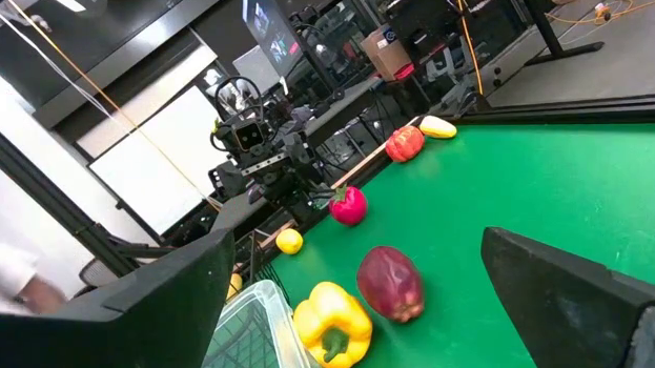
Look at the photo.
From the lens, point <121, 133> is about 266.2 cm away.
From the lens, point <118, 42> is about 249.9 cm away.
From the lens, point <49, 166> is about 246.7 cm away.
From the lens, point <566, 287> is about 7.3 cm away.
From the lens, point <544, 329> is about 8.0 cm away.
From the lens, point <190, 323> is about 8.1 cm away.
